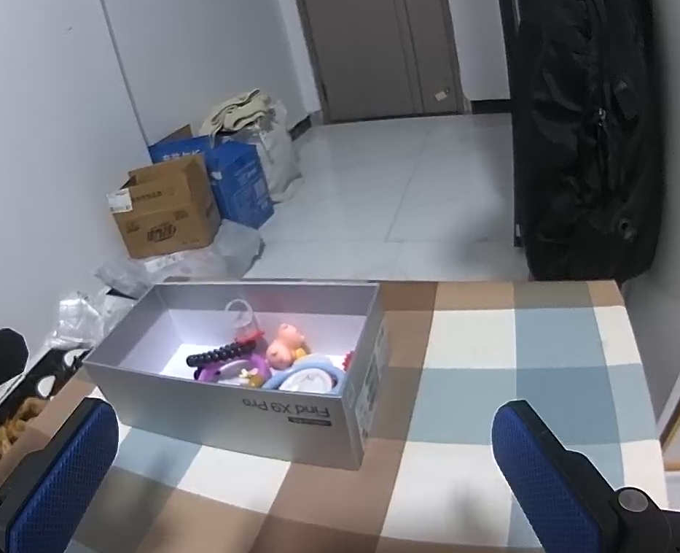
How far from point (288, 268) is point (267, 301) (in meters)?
0.95

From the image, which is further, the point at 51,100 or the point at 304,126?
the point at 304,126

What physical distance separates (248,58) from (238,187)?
0.92 m

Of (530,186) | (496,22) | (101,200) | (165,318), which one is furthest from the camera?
(496,22)

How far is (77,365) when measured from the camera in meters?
0.93

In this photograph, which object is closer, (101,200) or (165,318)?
(165,318)

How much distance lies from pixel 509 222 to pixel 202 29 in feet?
4.51

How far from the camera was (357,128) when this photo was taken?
2379mm

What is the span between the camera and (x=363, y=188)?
5.427ft

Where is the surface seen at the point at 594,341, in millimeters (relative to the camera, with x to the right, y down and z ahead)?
(176, 45, 272)

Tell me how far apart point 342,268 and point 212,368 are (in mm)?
924

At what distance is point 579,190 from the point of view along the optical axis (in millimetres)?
425

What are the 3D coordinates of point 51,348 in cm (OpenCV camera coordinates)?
(-75.2, 19.2, 99.4)

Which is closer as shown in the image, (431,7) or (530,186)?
(530,186)

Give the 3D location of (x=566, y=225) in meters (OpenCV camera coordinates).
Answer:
(0.254, -0.056, 0.455)

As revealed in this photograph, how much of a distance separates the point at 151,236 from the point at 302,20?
1732 mm

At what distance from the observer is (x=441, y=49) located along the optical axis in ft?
7.05

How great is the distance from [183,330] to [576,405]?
294 mm

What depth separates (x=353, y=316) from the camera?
29.4 cm

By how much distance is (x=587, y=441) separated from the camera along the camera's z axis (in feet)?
0.69

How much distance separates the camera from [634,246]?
413mm

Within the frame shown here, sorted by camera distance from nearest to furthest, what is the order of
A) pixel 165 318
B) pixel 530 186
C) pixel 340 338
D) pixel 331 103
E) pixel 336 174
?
pixel 340 338
pixel 165 318
pixel 530 186
pixel 336 174
pixel 331 103

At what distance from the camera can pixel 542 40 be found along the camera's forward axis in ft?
1.24
